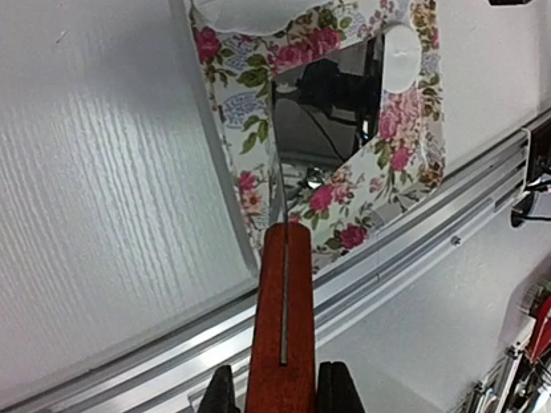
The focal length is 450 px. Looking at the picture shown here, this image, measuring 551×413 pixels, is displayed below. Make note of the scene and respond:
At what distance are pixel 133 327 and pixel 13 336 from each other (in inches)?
3.29

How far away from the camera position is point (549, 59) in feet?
1.699

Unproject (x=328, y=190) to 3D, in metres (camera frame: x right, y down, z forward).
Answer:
(0.041, -0.012, 0.351)

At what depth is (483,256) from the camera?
55.6cm

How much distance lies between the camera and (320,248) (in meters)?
0.367

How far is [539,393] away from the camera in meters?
2.888

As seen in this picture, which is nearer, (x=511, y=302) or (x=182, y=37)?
(x=182, y=37)

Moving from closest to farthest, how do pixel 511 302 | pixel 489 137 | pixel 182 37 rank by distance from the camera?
pixel 182 37 → pixel 489 137 → pixel 511 302

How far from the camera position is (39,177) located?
0.226m

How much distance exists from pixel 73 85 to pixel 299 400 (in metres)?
0.203

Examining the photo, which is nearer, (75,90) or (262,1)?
(75,90)

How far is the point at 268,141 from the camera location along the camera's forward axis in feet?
0.992

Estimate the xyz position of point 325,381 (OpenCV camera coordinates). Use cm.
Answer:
(1.0, 3.5, 8.6)

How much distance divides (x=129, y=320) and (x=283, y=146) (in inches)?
6.34

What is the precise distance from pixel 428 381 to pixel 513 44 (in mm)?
473

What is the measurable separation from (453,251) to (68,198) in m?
0.415

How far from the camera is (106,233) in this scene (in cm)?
26.2

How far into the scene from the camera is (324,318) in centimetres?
39.4

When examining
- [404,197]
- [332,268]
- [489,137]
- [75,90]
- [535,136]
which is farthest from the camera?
[535,136]

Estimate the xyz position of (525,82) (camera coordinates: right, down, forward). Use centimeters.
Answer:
(31.5, -14.9, 49.4)

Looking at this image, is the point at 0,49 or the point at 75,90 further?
the point at 75,90

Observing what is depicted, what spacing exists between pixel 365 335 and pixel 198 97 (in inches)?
11.99

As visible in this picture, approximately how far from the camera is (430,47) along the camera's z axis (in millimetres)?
360
